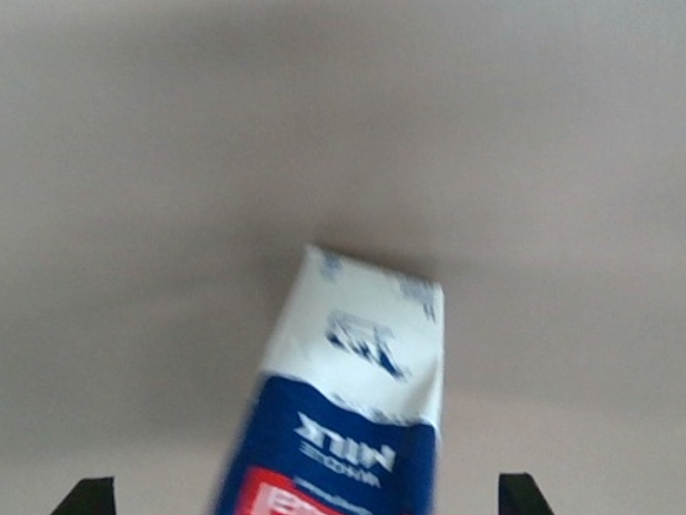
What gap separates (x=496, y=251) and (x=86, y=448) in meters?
0.284

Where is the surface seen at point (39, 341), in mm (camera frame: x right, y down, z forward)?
(-179, 50, 382)

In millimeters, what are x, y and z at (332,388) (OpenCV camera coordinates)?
(-4, 51, 255)

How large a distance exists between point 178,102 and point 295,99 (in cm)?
5.8

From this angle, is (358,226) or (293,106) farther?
(358,226)

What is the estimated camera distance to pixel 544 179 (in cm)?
31.9

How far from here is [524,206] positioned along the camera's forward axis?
0.326 m

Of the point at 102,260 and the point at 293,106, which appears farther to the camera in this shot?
the point at 102,260

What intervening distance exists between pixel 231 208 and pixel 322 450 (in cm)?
15.4

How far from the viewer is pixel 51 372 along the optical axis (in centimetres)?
39.1

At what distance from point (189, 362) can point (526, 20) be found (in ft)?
0.843

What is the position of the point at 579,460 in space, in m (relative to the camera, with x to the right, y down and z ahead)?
(0.143, 0.123, 0.389)

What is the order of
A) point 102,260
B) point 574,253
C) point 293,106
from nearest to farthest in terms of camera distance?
1. point 293,106
2. point 574,253
3. point 102,260

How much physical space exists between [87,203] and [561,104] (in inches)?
9.66

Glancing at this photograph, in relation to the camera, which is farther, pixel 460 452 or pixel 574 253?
pixel 460 452

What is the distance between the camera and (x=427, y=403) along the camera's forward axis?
0.860 ft

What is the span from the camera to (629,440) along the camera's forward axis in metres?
0.380

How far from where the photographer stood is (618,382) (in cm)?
36.4

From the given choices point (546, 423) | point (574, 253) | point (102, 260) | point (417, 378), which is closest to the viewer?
point (417, 378)

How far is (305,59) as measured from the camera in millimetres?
304

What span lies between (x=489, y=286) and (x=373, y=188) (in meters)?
0.082

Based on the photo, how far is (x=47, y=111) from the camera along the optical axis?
324 mm

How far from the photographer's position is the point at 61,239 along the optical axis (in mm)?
353
